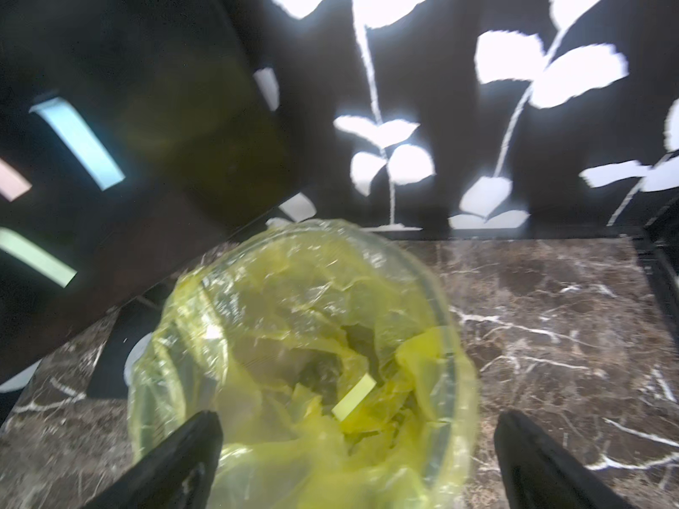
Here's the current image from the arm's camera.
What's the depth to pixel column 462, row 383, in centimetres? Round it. 18 centimetres
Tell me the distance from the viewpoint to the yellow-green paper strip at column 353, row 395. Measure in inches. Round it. 15 inches
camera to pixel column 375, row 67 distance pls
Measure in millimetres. 359 millimetres
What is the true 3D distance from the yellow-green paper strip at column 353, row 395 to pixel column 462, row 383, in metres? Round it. 0.24 metres
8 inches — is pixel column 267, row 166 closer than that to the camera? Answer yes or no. no
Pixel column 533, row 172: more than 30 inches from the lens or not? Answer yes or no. no
